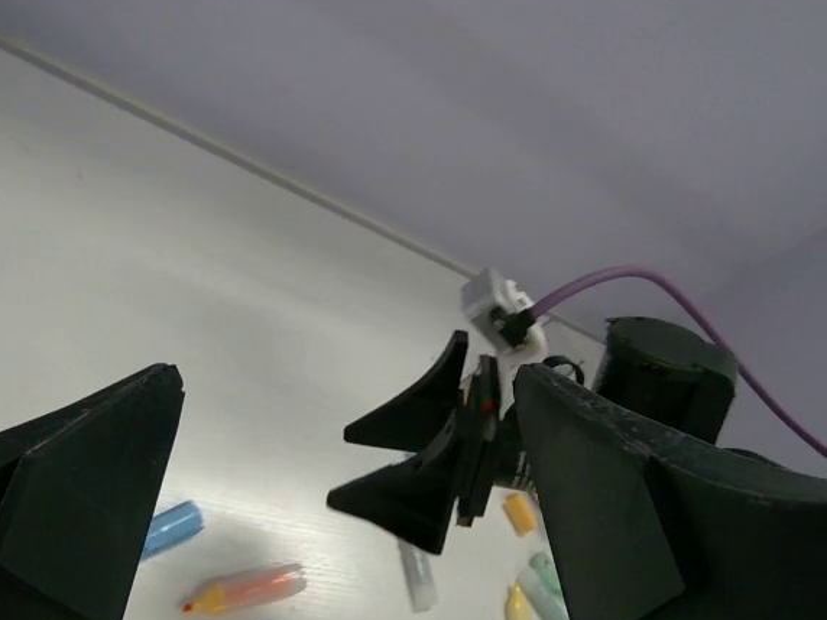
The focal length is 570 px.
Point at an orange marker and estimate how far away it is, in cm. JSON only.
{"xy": [253, 587], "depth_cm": 44.6}
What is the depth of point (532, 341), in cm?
31.6
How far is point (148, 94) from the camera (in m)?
0.714
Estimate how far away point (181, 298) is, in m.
0.571
